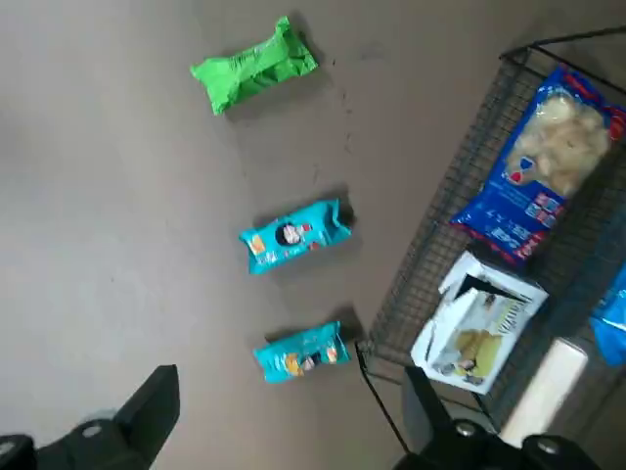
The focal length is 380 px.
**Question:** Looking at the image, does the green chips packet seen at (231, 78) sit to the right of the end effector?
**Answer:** no

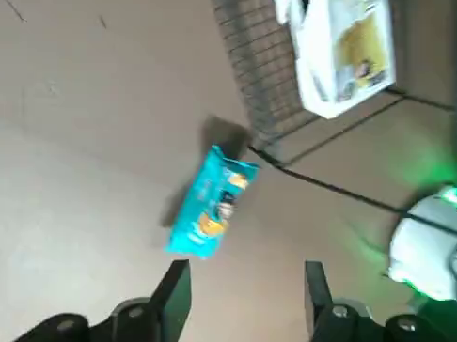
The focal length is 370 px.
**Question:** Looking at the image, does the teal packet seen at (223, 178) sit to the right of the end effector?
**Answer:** no

